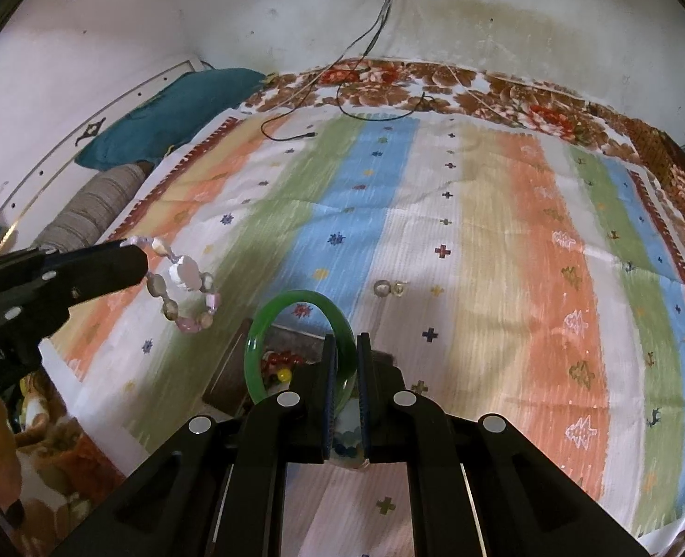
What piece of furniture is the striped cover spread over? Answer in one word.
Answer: Bed
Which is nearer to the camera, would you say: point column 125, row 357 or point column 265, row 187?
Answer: point column 125, row 357
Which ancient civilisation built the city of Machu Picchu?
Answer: Machu Picchu was built by the Inca civilisation.
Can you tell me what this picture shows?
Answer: A black gripper holds a green ring above a bed with a colourful striped cover, with a beaded loop and a few small items also in view.
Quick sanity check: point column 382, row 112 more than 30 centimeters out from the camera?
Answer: Yes.
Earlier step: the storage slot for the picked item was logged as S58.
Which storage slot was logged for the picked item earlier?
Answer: Slot S58
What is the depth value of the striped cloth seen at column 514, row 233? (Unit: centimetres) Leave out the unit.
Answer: 34.4
